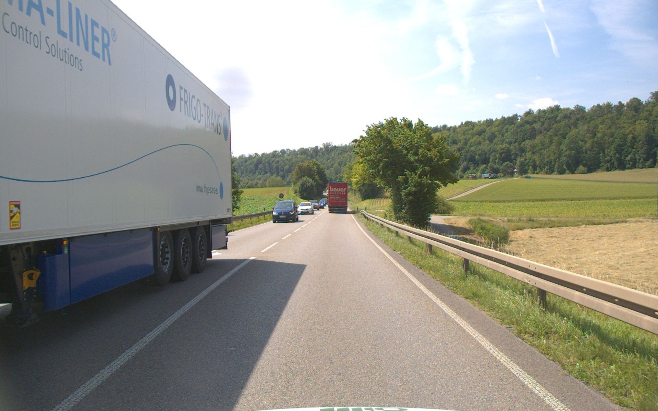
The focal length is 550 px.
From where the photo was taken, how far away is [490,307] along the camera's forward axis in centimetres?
814

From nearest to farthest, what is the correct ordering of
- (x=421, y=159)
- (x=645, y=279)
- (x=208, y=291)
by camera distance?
(x=208, y=291) < (x=645, y=279) < (x=421, y=159)

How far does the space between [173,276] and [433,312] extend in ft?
16.8

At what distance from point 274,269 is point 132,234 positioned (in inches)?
197

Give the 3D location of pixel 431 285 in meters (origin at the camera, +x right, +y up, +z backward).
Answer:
(1.83, -1.50, -10.43)

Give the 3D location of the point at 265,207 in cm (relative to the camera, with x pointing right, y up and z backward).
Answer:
(-645, -51, -5142)

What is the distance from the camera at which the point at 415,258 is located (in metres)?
15.0

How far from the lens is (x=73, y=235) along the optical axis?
6070mm

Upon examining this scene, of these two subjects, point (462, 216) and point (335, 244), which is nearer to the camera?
point (335, 244)

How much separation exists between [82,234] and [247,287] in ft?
13.2

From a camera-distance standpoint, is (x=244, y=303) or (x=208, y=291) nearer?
(x=244, y=303)

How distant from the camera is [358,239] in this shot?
23629mm

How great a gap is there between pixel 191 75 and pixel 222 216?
3.76m

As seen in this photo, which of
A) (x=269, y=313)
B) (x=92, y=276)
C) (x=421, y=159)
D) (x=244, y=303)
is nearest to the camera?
(x=92, y=276)

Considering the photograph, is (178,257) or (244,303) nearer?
(244,303)

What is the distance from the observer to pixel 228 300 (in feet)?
28.2

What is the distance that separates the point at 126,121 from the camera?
766 cm

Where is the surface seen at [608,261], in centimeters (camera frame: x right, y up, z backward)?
(1838, -382, -3711)

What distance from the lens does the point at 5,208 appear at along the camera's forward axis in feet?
15.8

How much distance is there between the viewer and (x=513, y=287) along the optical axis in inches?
362

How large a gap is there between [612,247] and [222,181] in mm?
42936

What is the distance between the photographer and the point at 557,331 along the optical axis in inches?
259

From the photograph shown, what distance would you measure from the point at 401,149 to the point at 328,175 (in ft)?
91.5
